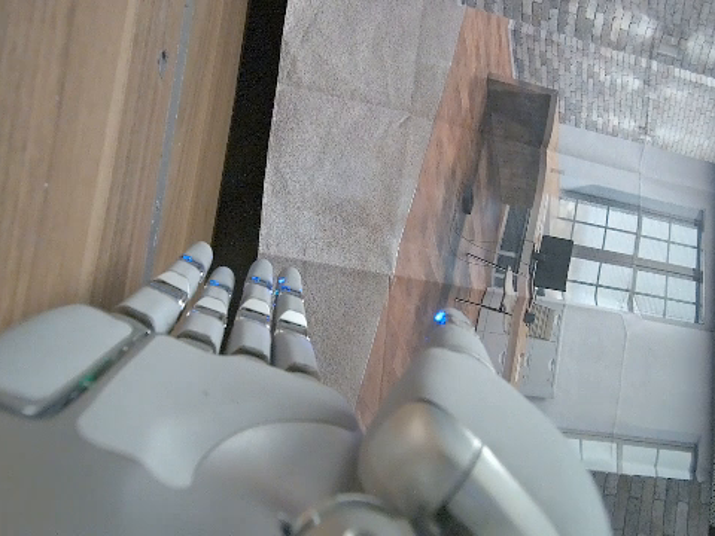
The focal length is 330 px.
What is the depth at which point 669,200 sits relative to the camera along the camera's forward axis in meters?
0.625

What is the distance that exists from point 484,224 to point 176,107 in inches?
17.35

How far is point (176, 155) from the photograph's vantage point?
245 mm

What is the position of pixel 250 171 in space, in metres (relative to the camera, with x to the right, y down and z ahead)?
(-0.153, -0.126, 0.453)

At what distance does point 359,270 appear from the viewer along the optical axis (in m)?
0.471

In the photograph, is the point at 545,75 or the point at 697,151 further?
the point at 697,151

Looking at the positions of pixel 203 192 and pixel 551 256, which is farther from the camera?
pixel 551 256

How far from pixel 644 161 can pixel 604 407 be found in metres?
0.372

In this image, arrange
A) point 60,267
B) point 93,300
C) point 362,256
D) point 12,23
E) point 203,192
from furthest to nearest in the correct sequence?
1. point 362,256
2. point 203,192
3. point 93,300
4. point 60,267
5. point 12,23

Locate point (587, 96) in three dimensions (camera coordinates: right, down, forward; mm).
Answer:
(355, -250, 584)

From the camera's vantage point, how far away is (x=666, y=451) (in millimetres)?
613

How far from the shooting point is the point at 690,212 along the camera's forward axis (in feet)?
2.088

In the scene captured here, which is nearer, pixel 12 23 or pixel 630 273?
pixel 12 23

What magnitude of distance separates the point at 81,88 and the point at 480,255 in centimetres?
50.2

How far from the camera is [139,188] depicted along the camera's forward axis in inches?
7.25

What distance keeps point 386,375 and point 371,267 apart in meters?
0.145

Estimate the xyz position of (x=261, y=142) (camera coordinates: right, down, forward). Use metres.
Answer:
(-0.138, -0.164, 0.455)

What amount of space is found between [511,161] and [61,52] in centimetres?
55.6

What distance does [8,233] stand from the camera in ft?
0.301

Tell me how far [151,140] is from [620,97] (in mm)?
703

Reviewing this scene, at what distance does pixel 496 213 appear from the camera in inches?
21.07

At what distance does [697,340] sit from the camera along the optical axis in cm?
63.5

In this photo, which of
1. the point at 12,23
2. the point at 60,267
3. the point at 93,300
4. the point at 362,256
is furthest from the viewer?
the point at 362,256
